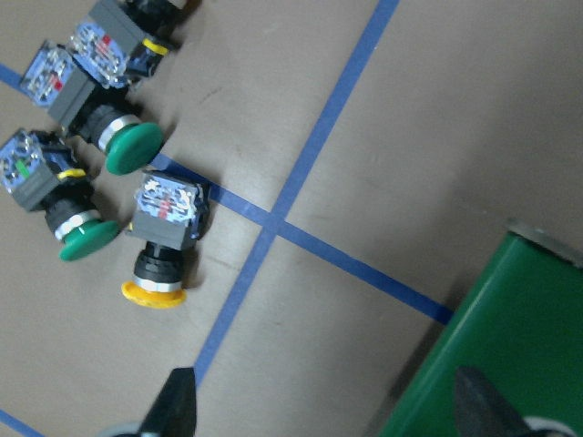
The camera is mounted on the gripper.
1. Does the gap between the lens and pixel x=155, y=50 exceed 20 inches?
no
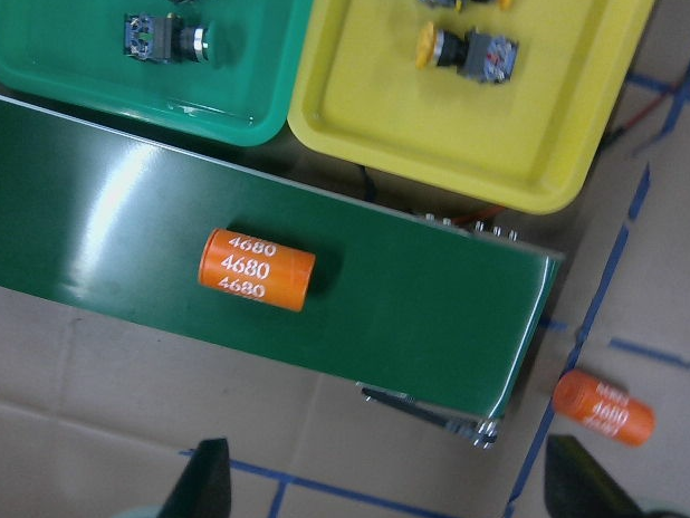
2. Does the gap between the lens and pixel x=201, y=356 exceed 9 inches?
yes
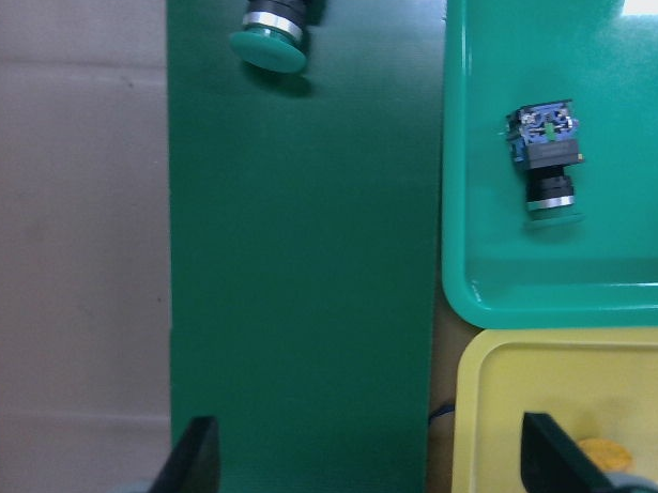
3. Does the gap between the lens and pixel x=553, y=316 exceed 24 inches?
no
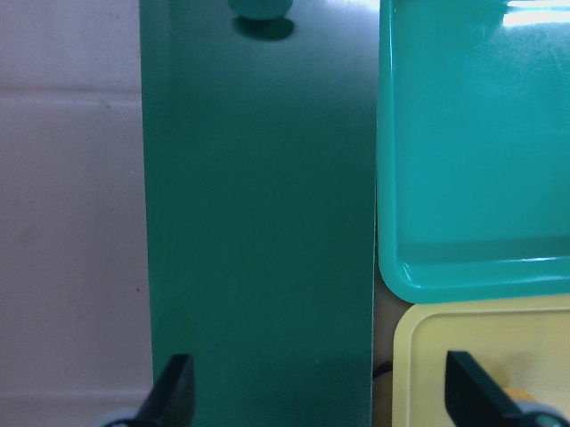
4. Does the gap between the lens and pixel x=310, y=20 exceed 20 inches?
no
